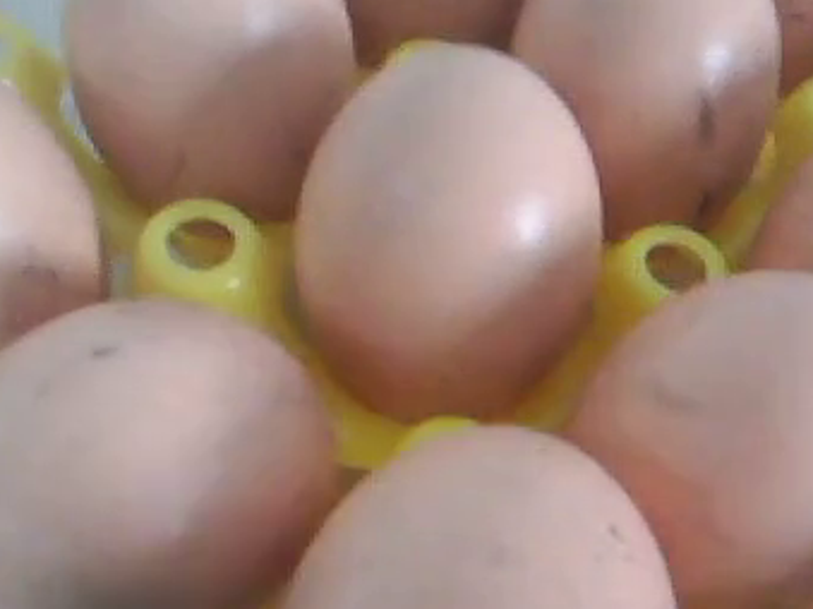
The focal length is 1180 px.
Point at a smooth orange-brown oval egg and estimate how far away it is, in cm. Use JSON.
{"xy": [447, 231], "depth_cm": 14.5}
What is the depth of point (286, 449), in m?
0.135
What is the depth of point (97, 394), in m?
0.126
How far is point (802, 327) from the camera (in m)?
0.135
